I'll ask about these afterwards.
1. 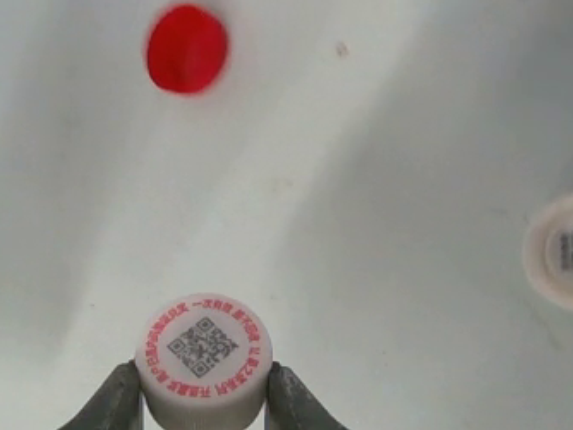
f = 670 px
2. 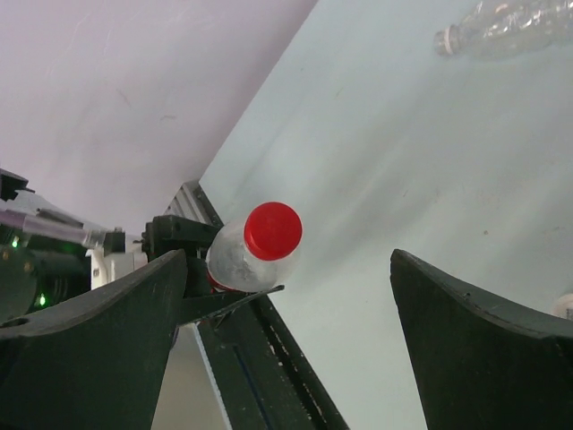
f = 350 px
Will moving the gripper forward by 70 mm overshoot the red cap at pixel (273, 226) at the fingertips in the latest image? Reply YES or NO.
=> YES
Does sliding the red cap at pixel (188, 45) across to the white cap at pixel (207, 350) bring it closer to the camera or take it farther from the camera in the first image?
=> Closer
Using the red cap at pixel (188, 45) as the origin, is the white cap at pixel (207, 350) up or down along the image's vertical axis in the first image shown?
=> Down
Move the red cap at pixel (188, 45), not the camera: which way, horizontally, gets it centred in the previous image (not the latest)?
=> Right
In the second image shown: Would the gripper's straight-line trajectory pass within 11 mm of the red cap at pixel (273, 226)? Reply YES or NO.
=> NO
